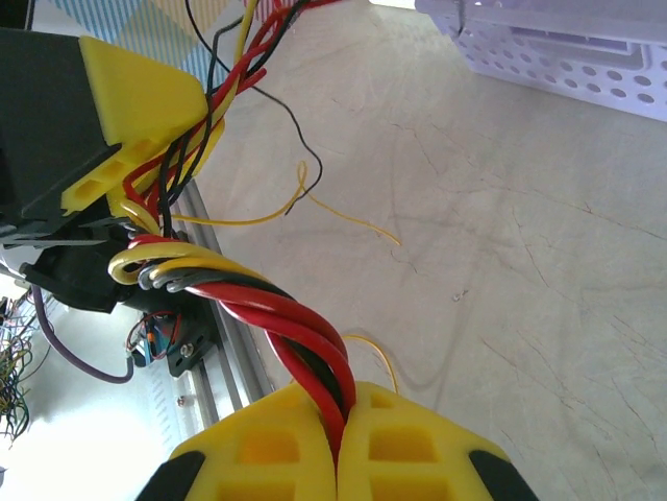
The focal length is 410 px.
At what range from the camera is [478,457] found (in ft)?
0.201

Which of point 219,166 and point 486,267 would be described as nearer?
point 486,267

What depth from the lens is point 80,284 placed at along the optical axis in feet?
1.208

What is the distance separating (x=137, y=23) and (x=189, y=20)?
0.072 meters

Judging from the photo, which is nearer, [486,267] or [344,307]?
[486,267]

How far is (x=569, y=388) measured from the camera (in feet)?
0.694

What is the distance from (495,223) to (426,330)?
0.085m

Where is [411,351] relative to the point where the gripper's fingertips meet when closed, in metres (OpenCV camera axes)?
(0.054, 0.032, 0.183)

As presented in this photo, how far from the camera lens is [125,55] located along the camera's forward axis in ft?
0.421

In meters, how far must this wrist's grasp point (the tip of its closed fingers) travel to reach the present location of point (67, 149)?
0.109

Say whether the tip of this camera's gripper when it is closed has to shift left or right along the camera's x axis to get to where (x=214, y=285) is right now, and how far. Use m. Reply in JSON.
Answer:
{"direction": "left", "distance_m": 0.023}

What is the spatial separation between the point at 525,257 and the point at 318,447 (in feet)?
0.746

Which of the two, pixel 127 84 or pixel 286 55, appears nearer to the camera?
pixel 127 84

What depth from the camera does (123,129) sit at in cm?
12.5

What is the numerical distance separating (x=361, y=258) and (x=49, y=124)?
0.805 feet

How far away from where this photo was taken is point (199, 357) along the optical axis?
0.416m

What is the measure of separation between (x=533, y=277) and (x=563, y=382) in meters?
0.062

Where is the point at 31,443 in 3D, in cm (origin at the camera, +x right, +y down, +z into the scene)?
(-42.6, 27.4, 58.2)

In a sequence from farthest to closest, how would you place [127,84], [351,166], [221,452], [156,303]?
1. [156,303]
2. [351,166]
3. [127,84]
4. [221,452]

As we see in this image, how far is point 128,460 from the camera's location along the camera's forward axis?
42.4 cm

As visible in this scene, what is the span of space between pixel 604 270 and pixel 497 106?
153 mm

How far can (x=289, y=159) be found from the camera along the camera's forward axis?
466mm

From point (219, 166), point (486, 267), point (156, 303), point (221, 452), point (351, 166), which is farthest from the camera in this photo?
point (219, 166)

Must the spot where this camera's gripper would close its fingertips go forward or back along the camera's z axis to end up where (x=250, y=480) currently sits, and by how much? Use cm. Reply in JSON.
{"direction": "back", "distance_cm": 3.4}

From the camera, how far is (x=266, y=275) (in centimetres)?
40.7

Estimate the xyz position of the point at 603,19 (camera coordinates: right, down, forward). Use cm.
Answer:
(13.0, -11.0, 19.2)

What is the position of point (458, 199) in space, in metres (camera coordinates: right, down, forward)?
(0.095, -0.038, 0.301)
